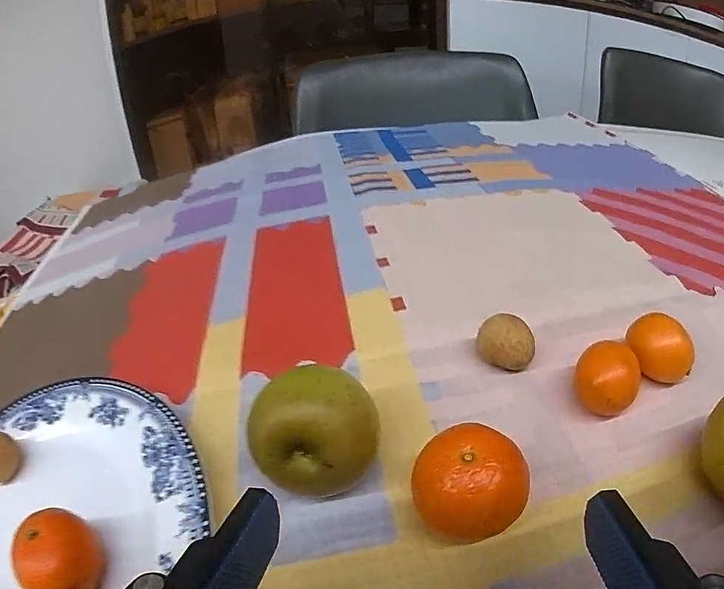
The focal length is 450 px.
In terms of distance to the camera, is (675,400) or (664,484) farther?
(675,400)

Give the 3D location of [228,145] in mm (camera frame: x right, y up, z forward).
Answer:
(-396, 440, 1236)

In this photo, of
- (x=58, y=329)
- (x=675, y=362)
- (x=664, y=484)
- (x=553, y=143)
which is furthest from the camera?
(x=553, y=143)

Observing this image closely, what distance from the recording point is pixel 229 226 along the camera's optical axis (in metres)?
0.382

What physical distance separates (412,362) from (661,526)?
0.446 ft

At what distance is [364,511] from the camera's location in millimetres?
154

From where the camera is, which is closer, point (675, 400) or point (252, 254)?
point (675, 400)

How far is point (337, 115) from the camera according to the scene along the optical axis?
0.613m

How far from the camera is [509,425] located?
0.177m

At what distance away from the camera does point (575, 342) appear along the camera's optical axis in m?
0.214

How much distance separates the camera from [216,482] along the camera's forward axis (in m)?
0.172

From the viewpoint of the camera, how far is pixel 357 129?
61.0 cm

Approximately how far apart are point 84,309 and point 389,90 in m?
0.496

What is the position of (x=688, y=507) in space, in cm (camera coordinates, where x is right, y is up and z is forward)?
(12.7, -7.9, 12.8)

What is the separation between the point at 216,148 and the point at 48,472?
3.963 feet

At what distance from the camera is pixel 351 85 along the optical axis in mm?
607

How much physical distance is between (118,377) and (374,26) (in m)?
1.313

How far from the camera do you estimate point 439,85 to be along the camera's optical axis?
621 mm

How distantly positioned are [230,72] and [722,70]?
1.524 meters

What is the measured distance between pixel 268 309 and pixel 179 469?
0.122 m

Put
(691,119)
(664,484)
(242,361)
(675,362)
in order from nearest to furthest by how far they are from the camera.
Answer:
(664,484), (675,362), (242,361), (691,119)

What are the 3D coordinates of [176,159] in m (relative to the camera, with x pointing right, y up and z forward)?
(-0.540, 0.401, 1.194)

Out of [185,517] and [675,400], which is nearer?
[185,517]
